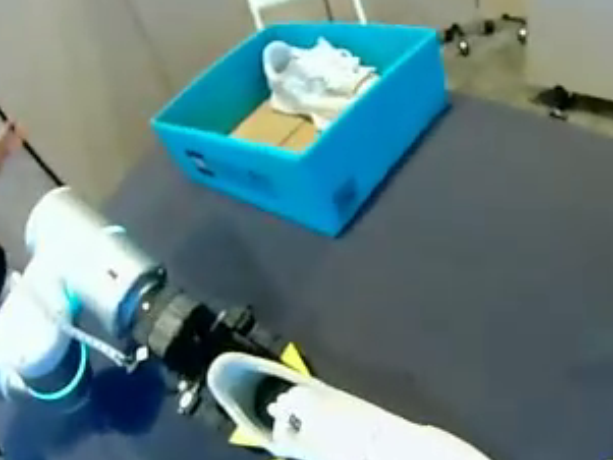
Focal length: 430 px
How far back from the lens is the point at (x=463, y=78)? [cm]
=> 197.9 centimeters
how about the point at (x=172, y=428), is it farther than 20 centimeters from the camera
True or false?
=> true
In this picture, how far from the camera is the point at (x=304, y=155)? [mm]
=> 463 millimeters
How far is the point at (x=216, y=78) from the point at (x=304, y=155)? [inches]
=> 15.2 inches
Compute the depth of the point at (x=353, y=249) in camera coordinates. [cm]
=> 53.8 centimeters
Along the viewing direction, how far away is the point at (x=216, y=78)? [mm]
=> 747 millimeters
